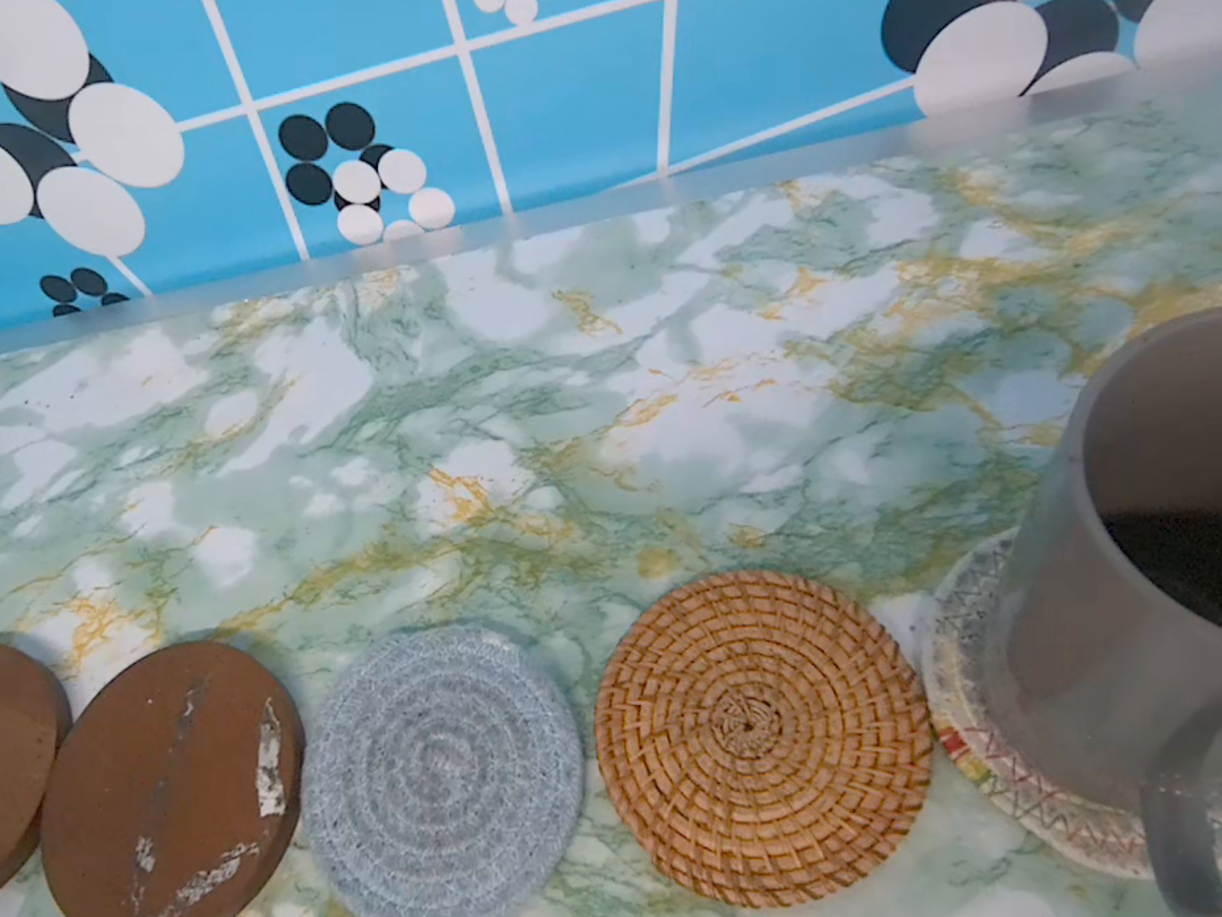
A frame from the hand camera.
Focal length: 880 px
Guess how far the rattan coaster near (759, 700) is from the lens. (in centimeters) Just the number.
29.9

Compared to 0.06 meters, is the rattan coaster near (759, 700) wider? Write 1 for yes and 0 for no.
1

